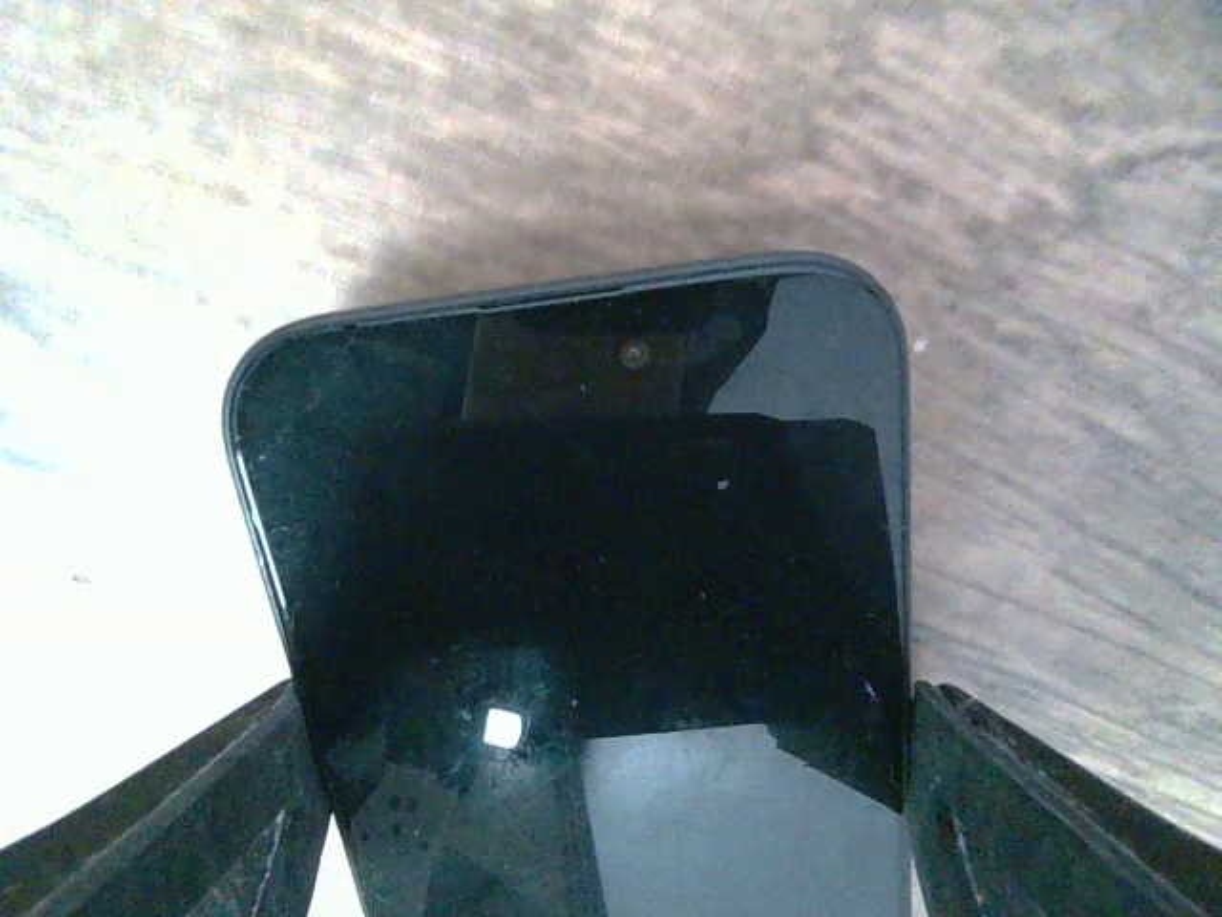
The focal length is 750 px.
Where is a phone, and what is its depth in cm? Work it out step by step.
Position in the image: (579, 526)
Edges: (267, 588), (907, 584)
Span in pixels = √((907 − 267)² + (588 − 584)²) = 640 px
Real span ≈ 7.0 cm
Distance = focal length × real span ÷ span in pixels = 750 × 7.0 ÷ 640 = 8.2 cm
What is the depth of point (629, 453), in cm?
7.7
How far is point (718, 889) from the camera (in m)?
0.090
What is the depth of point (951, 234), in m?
0.083
